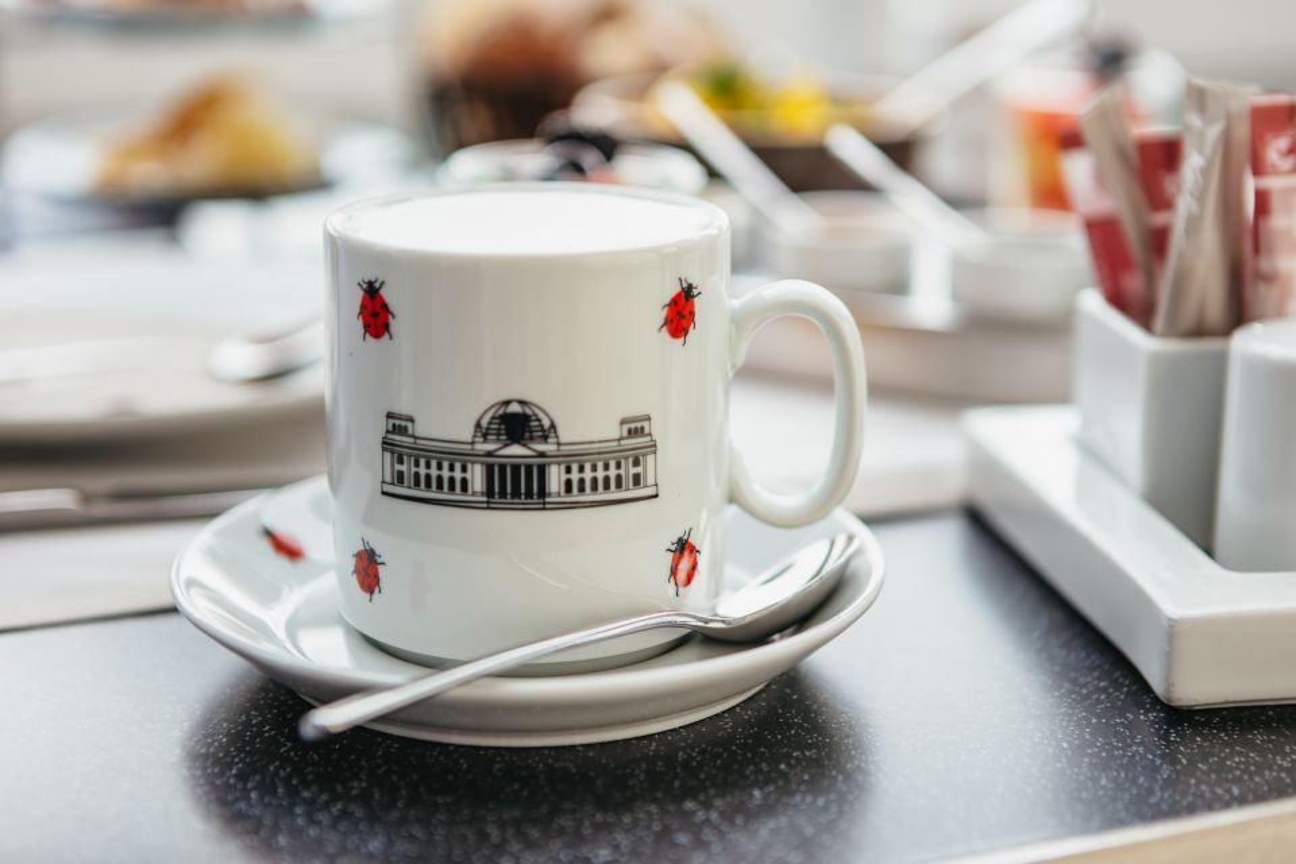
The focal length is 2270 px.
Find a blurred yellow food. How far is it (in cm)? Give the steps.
Location: (209, 146)
Edges: (101, 159), (301, 138)
Span in pixels = sqrt((301 - 101)**2 + (159 - 138)**2) = 201 px
Real span ~ 10.6 cm
Distance from the camera = focal length * real span / span in pixels = 2270 * 10.6 / 201 = 119.7 cm
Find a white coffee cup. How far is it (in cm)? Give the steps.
Location: (544, 415)
Edges: (338, 552), (816, 285)
Span in pixels = sqrt((816 - 338)**2 + (552 - 285)**2) = 548 px
Real span ~ 11.7 cm
Distance from the camera = focal length * real span / span in pixels = 2270 * 11.7 / 548 = 48.5 cm
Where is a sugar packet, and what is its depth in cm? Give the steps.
Location: (1208, 216)
Edges: (1195, 335), (1222, 84)
Span in pixels = sqrt((1222 - 1195)**2 + (335 - 84)**2) = 252 px
Real span ~ 6.1 cm
Distance from the camera = focal length * real span / span in pixels = 2270 * 6.1 / 252 = 54.9 cm
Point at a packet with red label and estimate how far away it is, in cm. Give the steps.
Location: (1103, 231)
Edges: (1065, 131), (1144, 326)
Span in pixels = sqrt((1144 - 1065)**2 + (326 - 131)**2) = 210 px
Real span ~ 5.4 cm
Distance from the camera = focal length * real span / span in pixels = 2270 * 5.4 / 210 = 58.4 cm
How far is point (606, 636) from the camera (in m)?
0.474
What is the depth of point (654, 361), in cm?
48.2
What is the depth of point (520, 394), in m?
0.474
